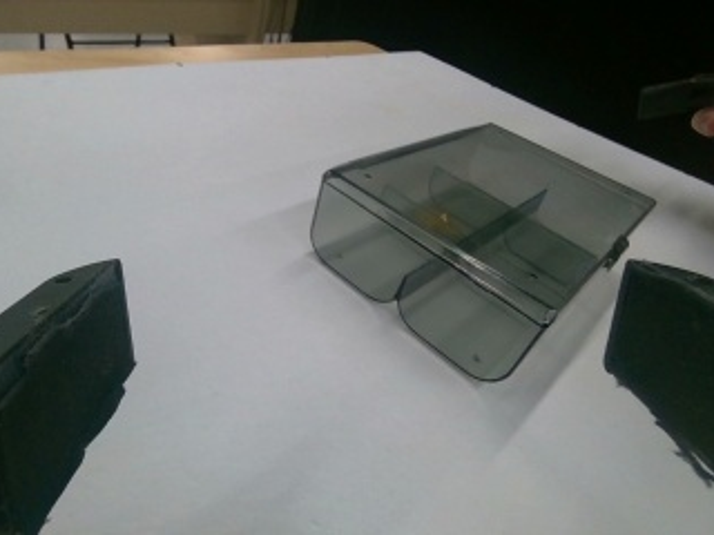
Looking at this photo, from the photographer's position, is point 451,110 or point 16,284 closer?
point 16,284

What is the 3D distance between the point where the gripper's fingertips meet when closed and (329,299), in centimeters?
13.0

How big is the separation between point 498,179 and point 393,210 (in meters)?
0.172

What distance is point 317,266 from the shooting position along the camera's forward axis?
0.258 metres

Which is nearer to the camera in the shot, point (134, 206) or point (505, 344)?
point (505, 344)

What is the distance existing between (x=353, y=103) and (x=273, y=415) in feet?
1.180

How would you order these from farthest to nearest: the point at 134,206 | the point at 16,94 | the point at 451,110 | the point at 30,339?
the point at 451,110 > the point at 16,94 > the point at 134,206 > the point at 30,339

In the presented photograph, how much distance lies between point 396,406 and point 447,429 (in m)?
0.022

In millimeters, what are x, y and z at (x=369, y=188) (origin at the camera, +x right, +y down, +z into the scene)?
(6, -45, 278)

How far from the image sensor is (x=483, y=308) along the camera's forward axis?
20.9 cm

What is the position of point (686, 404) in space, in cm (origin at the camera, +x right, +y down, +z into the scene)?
(5.3, 2.2, 8.3)

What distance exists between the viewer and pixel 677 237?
415 millimetres

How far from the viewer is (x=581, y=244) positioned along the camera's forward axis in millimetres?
351

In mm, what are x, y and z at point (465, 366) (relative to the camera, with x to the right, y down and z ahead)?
(49, 45, 226)

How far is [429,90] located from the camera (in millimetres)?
565

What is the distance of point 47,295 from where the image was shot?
0.226ft

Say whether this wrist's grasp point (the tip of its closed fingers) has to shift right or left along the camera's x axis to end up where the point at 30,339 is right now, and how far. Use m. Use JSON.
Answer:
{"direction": "left", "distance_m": 0.043}

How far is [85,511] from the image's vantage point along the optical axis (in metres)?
0.135

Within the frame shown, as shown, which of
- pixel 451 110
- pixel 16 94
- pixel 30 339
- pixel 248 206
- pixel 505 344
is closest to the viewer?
pixel 30 339

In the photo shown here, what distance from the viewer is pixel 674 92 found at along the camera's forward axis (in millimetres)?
383

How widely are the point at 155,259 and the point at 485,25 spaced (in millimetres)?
1086

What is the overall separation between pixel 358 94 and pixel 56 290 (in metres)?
0.463

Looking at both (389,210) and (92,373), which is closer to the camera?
(92,373)

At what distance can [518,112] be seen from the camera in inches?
23.02

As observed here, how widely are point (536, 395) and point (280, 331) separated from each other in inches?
4.77

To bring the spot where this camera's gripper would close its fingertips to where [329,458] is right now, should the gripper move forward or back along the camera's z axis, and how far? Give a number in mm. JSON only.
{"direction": "forward", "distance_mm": 61}

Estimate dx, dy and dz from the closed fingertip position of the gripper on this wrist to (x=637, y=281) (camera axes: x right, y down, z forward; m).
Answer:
(0.050, 0.001, -0.020)
